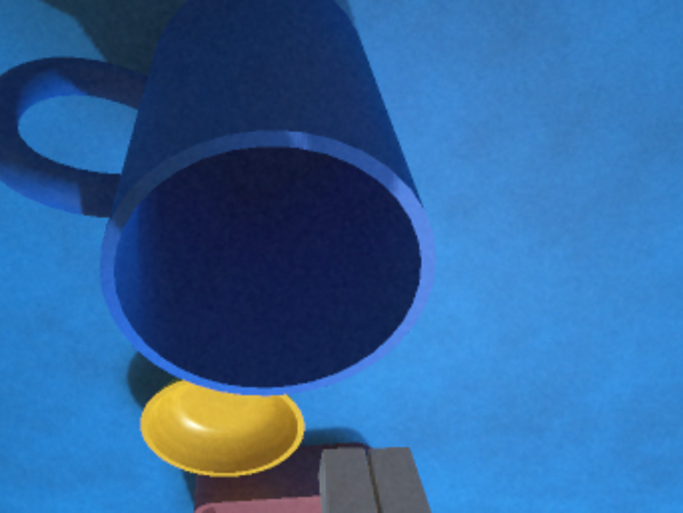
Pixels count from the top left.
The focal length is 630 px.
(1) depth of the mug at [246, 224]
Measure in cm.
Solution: 21.1 cm.
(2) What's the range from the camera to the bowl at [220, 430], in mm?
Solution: 309 mm.
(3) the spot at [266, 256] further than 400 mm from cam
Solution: No.
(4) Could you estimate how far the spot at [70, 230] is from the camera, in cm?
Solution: 23.4 cm.
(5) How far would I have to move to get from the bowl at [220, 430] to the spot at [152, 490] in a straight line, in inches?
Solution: 3.0 in.
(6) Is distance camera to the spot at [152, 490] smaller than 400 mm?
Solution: Yes.
